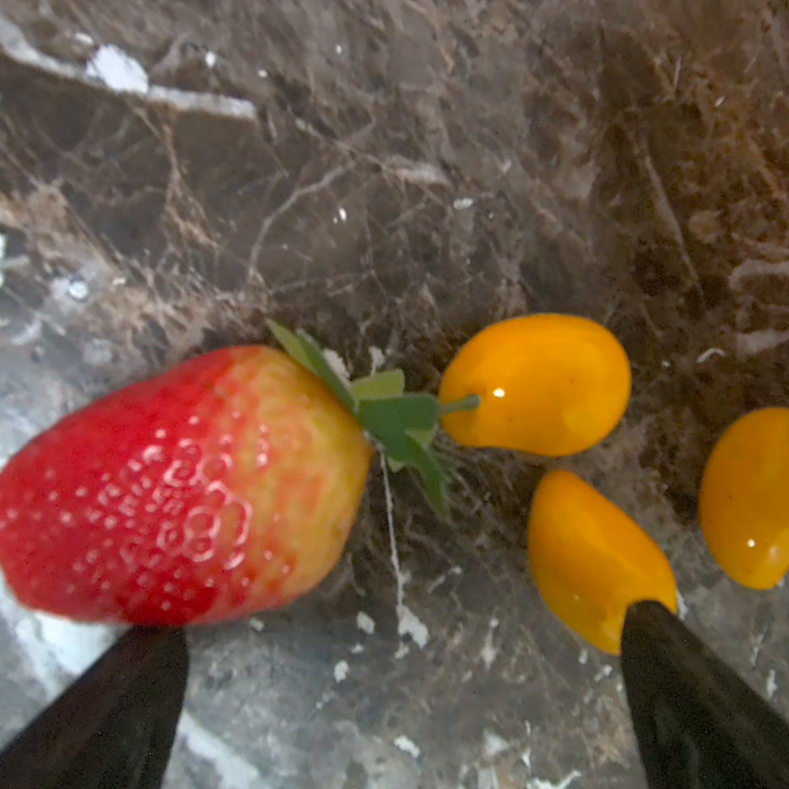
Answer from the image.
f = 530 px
Query: I'd like to know the vertical offset, gripper frame, from my fingers' line to the strawberry @ (176,487). Answer in mm. Reply in plain English.
Result: 35 mm up in the tool frame.
Query: Sideways move to line up with the strawberry @ (176,487), please. Answer in mm. Reply in plain English.
Result: Just about 32 mm to the left.
